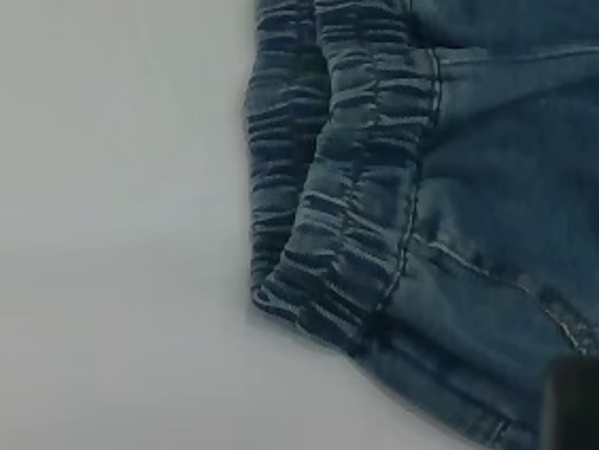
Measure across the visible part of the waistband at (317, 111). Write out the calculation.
True size ≈ 7.9 cm
Opposite edges: (245, 108), (431, 118)
Apparent size = √((431 - 245)² + (118 - 108)²) = 186 px
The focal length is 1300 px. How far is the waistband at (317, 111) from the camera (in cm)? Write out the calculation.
Depth = focal length × true size / apparent size = 1300 × 7.9 / 186 = 55.2 cm
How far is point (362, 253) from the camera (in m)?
0.468
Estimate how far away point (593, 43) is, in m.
0.565
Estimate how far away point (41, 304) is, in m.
0.481
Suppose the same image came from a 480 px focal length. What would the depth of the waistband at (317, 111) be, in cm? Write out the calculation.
Depth = focal length × true size / apparent size = 480 × 7.9 / 186 = 20.4 cm
